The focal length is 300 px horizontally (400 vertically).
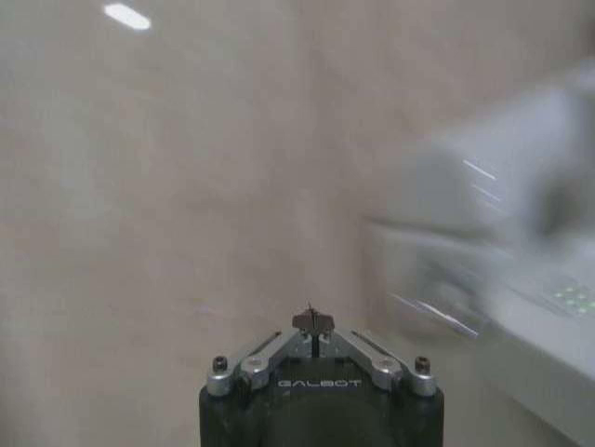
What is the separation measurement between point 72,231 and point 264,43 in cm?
27.4

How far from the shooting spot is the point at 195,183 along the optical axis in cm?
36.0

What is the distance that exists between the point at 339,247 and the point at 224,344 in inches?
6.85

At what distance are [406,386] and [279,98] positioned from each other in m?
0.32

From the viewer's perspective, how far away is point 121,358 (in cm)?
34.3

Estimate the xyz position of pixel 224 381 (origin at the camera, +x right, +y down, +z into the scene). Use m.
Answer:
(-0.029, 0.045, 0.118)

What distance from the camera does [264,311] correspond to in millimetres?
381

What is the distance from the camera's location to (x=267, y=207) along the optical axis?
38.3cm

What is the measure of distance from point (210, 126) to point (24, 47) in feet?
0.62

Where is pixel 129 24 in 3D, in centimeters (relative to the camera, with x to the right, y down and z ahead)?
(-18.9, -17.1, 33.3)

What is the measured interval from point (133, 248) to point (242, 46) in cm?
22.2

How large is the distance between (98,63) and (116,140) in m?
0.06

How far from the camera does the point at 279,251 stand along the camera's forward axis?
387mm

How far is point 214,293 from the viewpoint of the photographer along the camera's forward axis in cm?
36.8

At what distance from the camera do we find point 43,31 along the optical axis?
0.31 m

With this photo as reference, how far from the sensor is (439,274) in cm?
28.6

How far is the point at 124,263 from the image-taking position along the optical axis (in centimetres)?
34.3

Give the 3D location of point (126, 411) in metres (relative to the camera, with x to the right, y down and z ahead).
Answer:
(-0.198, 0.157, 0.343)
